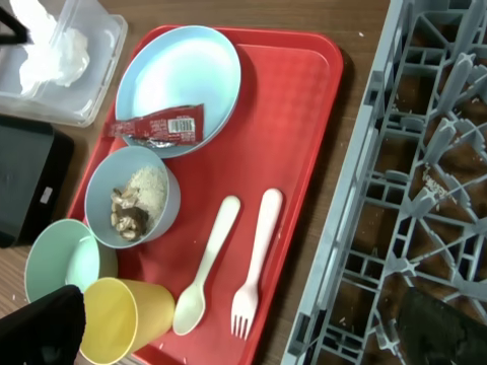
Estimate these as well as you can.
Q1. To move the red wrapper off the picture by the shortest route, should it be slid left or right?
A1. left

Q2. If the camera pans right, does the cup leave the frame earlier or later than whatever is at the centre right now?
A2. earlier

Q3. Suppose the picture is drawn on a screen starting at its bottom row. Which shows up first, the red wrapper or the cup?
A3. the cup

Q4. Going by the picture, should the red wrapper be shifted left or right to make it less off-centre?
A4. right

